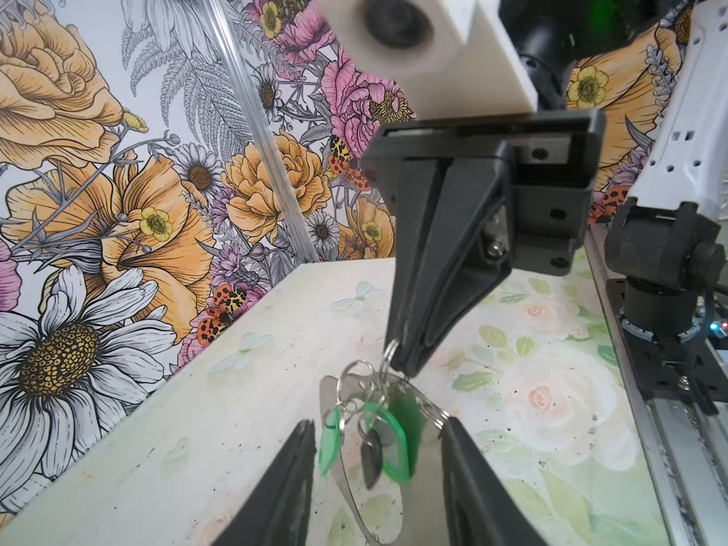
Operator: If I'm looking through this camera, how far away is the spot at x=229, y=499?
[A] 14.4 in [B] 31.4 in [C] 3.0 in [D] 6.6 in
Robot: A
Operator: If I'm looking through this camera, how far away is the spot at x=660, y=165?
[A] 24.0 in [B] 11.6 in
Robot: B
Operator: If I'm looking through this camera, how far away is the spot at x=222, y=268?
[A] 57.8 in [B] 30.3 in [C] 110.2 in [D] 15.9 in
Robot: B
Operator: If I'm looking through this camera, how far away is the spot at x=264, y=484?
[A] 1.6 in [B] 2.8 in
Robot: B
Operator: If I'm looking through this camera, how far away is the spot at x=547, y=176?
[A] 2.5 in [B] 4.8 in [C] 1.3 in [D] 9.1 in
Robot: B
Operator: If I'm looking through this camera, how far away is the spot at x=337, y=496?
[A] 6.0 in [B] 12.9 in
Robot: B
